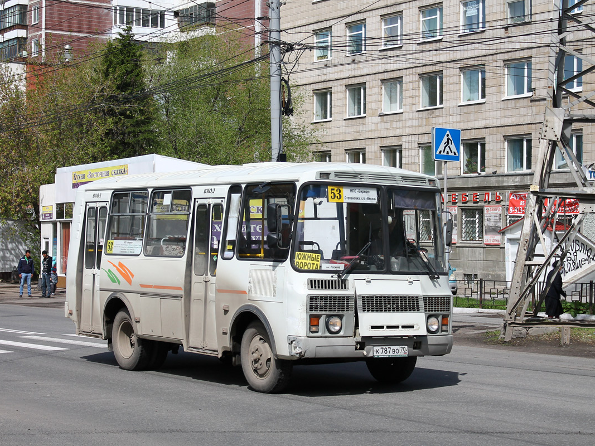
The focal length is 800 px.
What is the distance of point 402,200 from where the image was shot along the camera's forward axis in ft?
32.2

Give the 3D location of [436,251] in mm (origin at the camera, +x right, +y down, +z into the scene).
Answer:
(1745, 353, 10013)

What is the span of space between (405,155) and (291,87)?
6.82 m

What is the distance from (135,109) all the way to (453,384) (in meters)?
33.4

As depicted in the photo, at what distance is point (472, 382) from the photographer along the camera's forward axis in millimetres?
10574

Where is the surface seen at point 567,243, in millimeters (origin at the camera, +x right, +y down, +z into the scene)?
(5380, 416, 15938)

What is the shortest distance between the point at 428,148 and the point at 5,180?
20084mm

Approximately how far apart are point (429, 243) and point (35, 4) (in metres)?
62.4

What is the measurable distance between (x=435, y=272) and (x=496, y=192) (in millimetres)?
26336

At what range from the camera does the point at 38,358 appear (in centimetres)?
1304

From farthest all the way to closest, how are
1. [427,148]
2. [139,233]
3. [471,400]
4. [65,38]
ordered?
[65,38] → [427,148] → [139,233] → [471,400]

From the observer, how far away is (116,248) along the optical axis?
1222cm

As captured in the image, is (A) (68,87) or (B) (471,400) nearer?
(B) (471,400)

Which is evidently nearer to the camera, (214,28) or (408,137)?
(408,137)

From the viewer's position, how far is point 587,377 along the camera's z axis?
451 inches

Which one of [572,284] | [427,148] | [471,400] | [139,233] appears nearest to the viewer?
[471,400]

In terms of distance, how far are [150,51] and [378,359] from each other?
142ft

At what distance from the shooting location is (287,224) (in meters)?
9.17

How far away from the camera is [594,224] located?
30.3 meters

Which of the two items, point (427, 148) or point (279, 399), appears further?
point (427, 148)

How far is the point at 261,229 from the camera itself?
9644 mm

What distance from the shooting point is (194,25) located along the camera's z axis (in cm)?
4968

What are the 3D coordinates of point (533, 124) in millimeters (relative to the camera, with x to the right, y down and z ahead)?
(10063, -4190, 34087)
